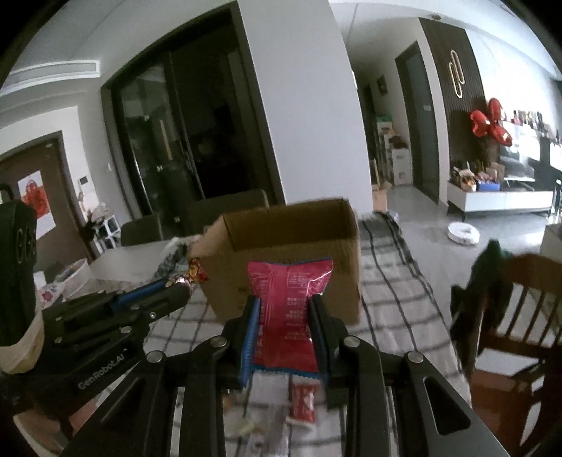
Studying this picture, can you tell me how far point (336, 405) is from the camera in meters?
0.189

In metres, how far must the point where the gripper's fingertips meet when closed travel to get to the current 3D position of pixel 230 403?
0.204

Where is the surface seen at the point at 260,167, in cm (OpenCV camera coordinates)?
(-17.4, -54.7, 151.4)

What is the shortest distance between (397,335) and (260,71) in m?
1.460

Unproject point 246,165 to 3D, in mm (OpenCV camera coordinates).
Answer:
(-287, -578, 1558)

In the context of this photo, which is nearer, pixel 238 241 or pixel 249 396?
pixel 249 396

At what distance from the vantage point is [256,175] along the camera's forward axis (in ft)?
5.180

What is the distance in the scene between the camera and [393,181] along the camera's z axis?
302.8 centimetres

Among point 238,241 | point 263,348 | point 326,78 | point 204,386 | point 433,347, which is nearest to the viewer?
point 204,386

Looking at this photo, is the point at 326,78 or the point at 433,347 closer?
the point at 433,347

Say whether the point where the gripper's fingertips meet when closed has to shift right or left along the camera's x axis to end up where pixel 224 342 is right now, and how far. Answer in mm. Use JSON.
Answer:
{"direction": "left", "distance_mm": 25}

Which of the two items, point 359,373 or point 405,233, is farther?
point 405,233

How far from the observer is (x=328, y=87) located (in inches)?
41.18

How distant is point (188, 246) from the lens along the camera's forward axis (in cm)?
69.8

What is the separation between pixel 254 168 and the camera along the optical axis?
1.560 metres

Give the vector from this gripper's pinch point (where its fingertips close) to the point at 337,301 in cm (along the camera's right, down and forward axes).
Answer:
(6.8, 4.2, 14.2)

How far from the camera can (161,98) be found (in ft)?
4.181

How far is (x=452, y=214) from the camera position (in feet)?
5.976

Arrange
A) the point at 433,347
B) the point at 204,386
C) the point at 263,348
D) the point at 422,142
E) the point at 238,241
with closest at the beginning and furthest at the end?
the point at 204,386, the point at 263,348, the point at 433,347, the point at 238,241, the point at 422,142

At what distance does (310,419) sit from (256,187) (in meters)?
1.596

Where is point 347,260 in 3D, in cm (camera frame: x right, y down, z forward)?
(7.1, 2.1, 23.5)

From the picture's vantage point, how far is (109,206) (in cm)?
171.4

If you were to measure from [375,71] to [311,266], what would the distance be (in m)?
4.479

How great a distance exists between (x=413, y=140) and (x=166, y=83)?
322.2cm

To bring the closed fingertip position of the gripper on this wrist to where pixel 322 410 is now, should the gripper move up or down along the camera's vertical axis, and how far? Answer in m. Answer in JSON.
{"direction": "down", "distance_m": 0.157}

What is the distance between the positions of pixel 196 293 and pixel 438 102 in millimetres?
2639

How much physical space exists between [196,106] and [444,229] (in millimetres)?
2452
